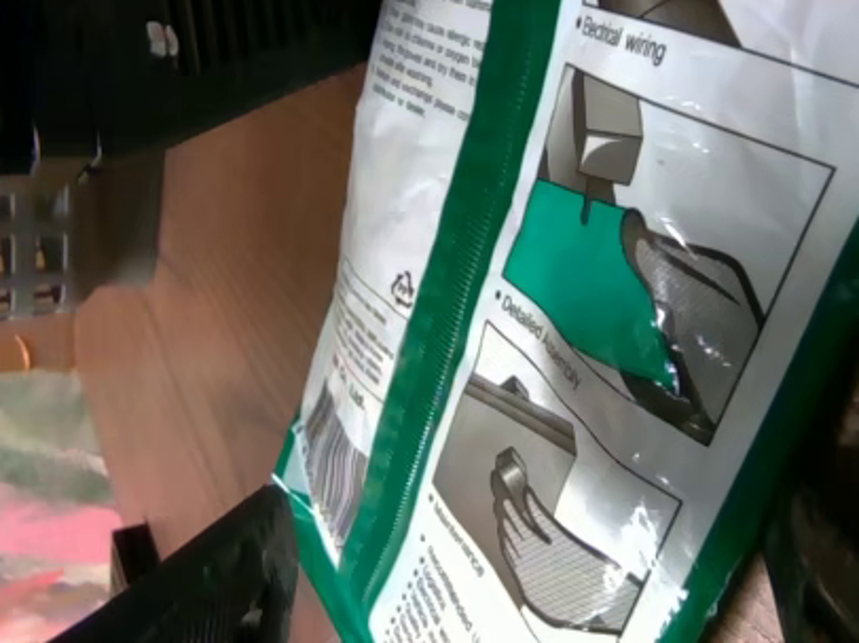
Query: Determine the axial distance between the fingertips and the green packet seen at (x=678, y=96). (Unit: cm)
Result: 3.1 centimetres
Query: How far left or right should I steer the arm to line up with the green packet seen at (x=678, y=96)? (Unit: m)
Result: right: 0.024 metres
